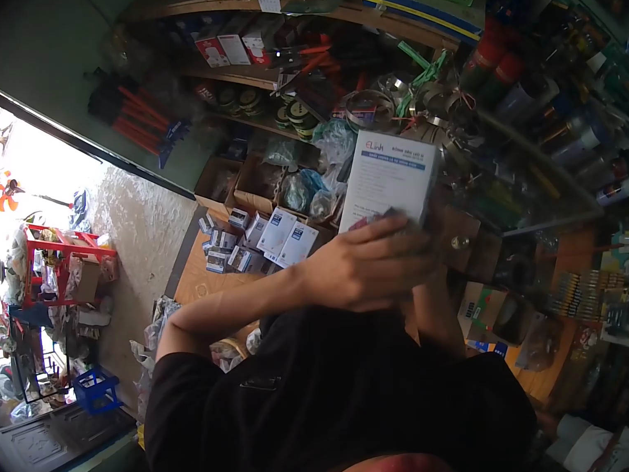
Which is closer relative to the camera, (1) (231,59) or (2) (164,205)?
(1) (231,59)

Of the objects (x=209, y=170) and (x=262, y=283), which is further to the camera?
(x=209, y=170)

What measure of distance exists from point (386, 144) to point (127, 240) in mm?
2223

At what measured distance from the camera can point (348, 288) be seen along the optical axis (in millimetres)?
289

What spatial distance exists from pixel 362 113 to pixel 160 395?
722 mm

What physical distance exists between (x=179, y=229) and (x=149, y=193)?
0.477 metres

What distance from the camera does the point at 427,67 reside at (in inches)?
13.80

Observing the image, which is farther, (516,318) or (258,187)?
(258,187)

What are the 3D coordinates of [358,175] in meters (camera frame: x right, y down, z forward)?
(0.056, -0.078, 0.317)

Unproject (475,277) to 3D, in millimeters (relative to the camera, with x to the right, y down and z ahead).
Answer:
(862, 222, 1165)

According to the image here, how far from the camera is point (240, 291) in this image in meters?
0.351

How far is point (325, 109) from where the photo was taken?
0.640 metres

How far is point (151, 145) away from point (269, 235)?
2.097 ft

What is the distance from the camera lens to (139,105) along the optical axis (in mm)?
695

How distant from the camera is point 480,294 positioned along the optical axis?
1.028 metres

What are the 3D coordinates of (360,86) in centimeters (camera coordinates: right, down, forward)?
(12.5, -41.8, 61.7)

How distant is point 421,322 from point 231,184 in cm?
128.5

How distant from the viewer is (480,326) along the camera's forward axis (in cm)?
92.3

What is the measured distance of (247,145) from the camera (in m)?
1.333

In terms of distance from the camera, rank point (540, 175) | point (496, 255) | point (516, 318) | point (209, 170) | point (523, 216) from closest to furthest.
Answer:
point (540, 175) < point (516, 318) < point (523, 216) < point (496, 255) < point (209, 170)

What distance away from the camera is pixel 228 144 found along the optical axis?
137.7 centimetres

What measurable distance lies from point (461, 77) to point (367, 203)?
54.4 centimetres

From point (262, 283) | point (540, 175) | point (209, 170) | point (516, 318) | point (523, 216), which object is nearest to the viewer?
point (262, 283)
